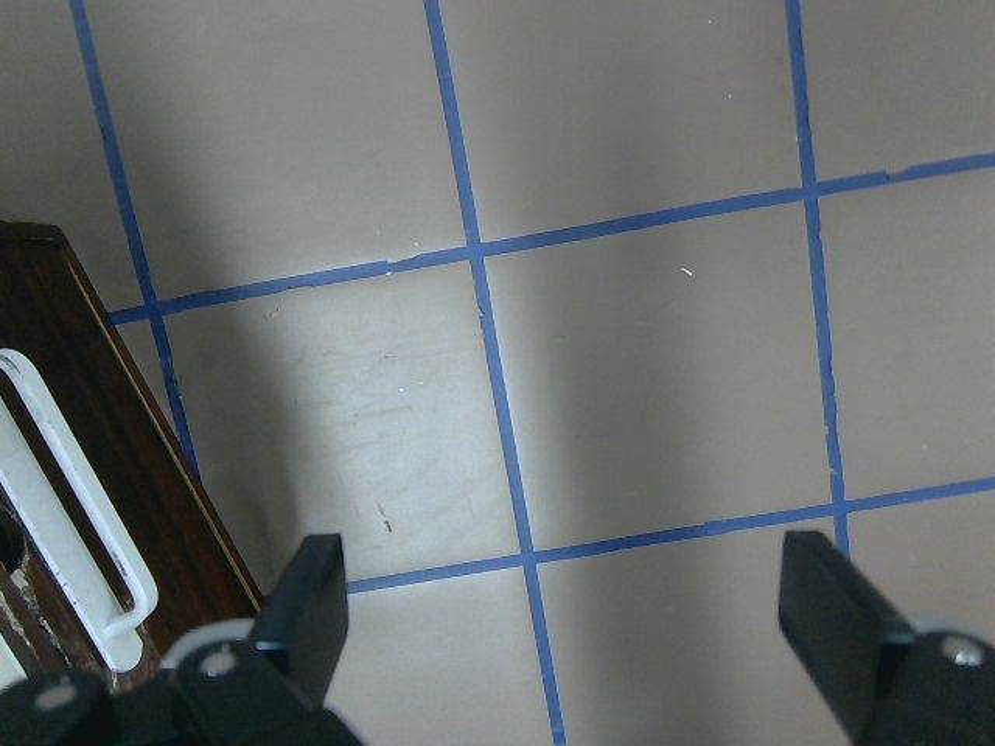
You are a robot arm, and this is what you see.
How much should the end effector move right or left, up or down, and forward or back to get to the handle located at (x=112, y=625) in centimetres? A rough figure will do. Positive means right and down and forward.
[-23, 14, 20]

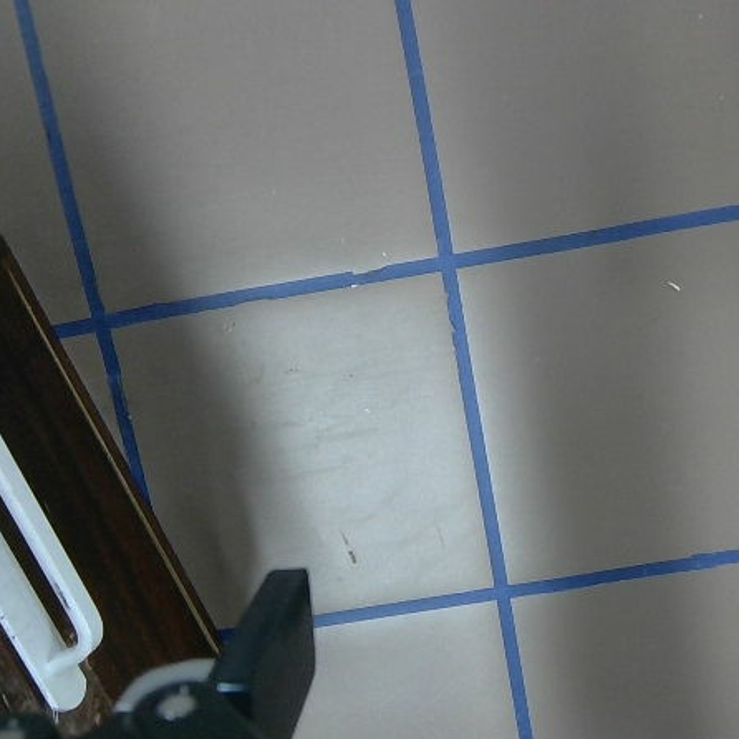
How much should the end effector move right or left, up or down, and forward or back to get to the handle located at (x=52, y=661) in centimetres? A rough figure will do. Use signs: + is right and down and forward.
[-23, 14, 19]

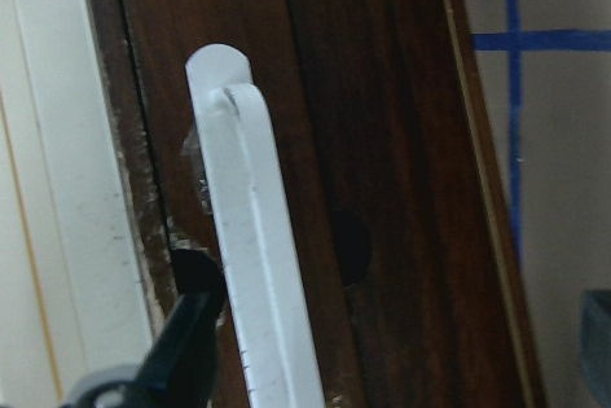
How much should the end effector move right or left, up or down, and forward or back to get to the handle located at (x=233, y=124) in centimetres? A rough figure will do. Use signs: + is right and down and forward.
[-7, -3, 12]

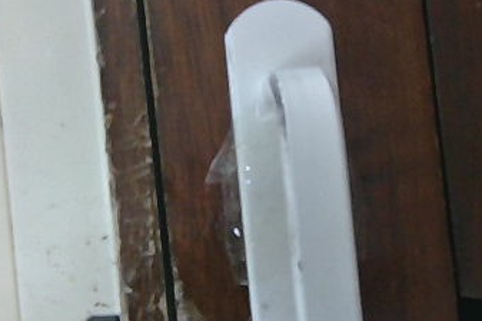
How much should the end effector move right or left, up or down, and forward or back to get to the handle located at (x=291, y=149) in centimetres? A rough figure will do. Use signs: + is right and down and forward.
[-1, -4, 0]

